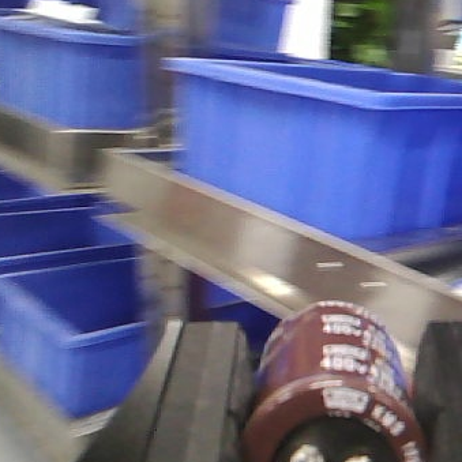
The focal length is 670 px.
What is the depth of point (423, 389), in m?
0.109
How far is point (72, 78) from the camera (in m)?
1.149
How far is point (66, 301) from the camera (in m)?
1.569
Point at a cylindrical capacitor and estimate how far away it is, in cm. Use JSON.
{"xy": [333, 434], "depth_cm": 10.8}
